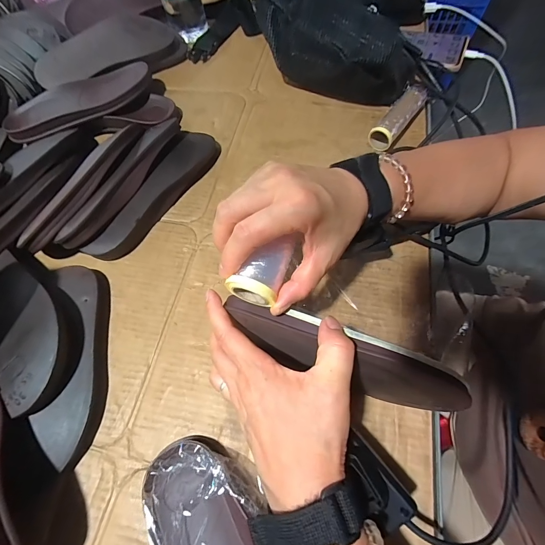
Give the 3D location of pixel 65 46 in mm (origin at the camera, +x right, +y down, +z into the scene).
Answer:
(-308, -336, 461)

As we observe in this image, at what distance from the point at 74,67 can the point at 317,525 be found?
63.7 cm

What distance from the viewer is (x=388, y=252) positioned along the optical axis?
341 millimetres

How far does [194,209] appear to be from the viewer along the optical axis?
37.7cm

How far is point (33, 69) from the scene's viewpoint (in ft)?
1.541

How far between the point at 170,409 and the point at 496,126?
1.873 metres

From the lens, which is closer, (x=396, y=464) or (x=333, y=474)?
(x=333, y=474)

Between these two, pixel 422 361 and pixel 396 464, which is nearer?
pixel 422 361

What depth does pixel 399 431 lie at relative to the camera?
263 millimetres

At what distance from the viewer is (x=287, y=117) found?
439 mm

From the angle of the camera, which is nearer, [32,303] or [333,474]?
[333,474]

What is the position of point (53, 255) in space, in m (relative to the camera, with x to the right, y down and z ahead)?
(-0.256, -0.020, 0.362)

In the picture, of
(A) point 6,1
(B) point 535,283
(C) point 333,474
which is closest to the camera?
(C) point 333,474

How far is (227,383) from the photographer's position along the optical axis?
0.812 feet

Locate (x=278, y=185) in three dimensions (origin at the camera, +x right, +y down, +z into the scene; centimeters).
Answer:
(0.4, -5.8, 20.9)

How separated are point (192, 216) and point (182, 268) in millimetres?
68

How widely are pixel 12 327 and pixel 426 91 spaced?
0.541 meters

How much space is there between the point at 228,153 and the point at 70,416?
1.112ft

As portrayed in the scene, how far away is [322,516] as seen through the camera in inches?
6.62

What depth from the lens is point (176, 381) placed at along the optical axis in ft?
0.947

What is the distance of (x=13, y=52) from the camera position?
452 millimetres

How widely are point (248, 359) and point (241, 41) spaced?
549mm

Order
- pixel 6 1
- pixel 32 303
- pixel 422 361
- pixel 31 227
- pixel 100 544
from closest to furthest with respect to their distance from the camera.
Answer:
pixel 422 361
pixel 100 544
pixel 32 303
pixel 31 227
pixel 6 1
